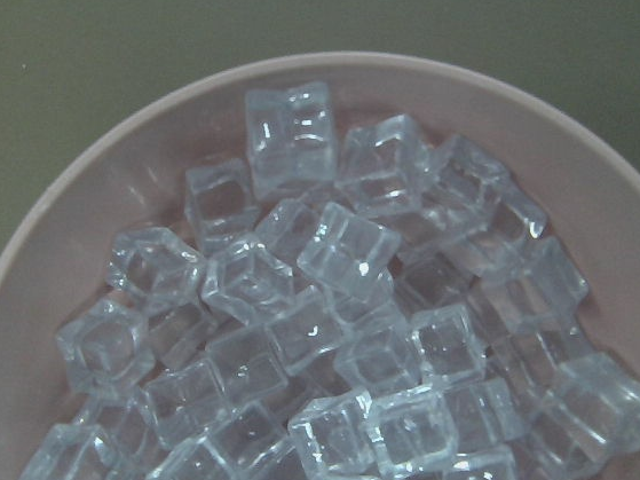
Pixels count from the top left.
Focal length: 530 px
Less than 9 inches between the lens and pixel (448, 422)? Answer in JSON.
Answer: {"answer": true}
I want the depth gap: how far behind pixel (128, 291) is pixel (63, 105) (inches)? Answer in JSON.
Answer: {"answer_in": 2.3}
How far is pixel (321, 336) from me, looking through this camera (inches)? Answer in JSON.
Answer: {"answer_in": 7.1}
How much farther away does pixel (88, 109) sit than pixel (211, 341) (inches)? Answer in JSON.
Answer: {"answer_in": 2.1}
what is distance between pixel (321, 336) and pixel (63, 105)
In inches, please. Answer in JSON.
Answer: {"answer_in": 6.0}
